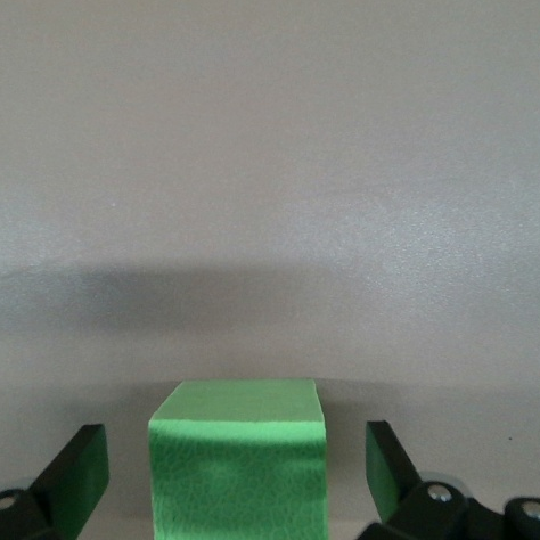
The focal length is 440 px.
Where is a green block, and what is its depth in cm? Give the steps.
Pixel: (237, 446)
Edge pixels: (150, 459), (325, 459)
Span in pixels = 325 - 150 = 175 px
Physical span ≈ 5.7 cm
Distance = focal length × physical span / span in pixels = 440 × 5.7 / 175 = 14.3 cm
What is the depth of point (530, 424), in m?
0.196
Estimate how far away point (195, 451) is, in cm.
14.3
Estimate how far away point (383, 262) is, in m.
0.199
